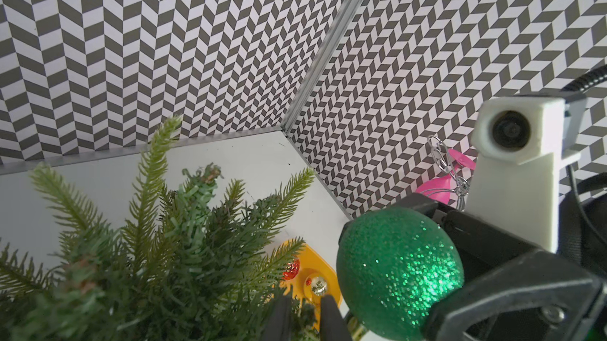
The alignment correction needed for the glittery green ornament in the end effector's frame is 0.045 m right and 0.007 m up.
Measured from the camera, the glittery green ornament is 0.100 m away.
